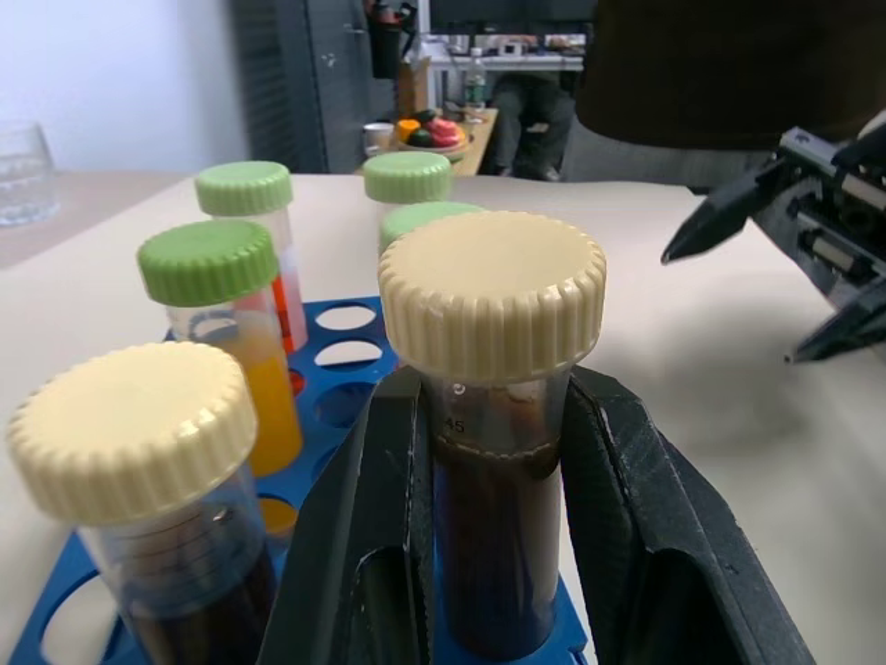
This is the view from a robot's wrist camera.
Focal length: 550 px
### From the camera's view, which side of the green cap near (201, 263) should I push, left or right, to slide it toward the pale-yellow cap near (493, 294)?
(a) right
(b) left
(b)

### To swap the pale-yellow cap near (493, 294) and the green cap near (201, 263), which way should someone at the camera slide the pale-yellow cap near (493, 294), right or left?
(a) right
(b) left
(b)

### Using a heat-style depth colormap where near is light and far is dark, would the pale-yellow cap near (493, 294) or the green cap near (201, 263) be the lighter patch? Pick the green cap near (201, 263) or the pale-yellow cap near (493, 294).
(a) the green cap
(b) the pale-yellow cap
(b)

